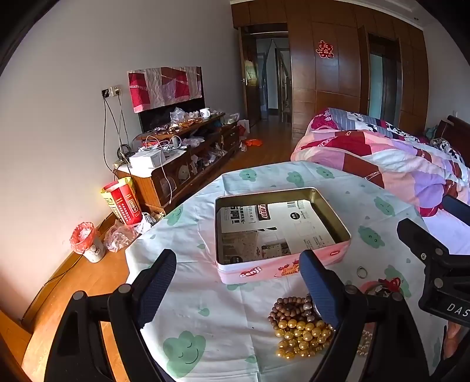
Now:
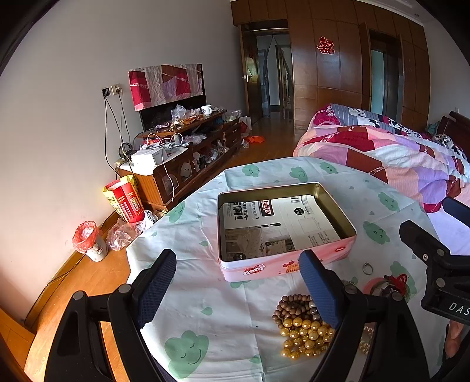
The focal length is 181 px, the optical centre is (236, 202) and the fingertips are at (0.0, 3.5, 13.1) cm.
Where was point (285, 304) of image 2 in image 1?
[280, 306]
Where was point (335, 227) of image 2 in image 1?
[330, 231]
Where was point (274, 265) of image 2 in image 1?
[270, 268]
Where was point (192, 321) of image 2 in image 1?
[189, 321]
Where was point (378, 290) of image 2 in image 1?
[372, 293]
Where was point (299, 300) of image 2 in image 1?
[294, 302]
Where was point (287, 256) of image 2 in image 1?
[283, 259]
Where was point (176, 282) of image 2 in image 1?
[174, 283]
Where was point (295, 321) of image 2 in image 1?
[290, 323]
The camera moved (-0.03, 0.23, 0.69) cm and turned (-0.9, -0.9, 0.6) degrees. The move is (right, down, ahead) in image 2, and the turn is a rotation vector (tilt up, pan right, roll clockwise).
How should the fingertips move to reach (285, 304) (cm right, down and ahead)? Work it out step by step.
Match in image 1: (280, 306)
Lens distortion: too large to triangulate
Depth: about 17.3 cm
Right of the camera: about 5.4 cm
Down from the camera: about 11.3 cm
Offset = (right, down, depth) - fingertips = (5.4, 11.3, 17.3) - (0.0, 3.5, 13.1) = (5.4, 7.8, 4.2) cm
Is that point where the fingertips would close? no
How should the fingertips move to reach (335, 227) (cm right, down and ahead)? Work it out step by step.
Match in image 1: (330, 231)
Lens distortion: too large to triangulate
Depth: about 27.2 cm
Right of the camera: about 16.7 cm
Down from the camera: about 4.2 cm
Offset = (right, down, depth) - fingertips = (16.7, 4.2, 27.2) - (0.0, 3.5, 13.1) = (16.7, 0.7, 14.1) cm
Is that point where the fingertips would close? no
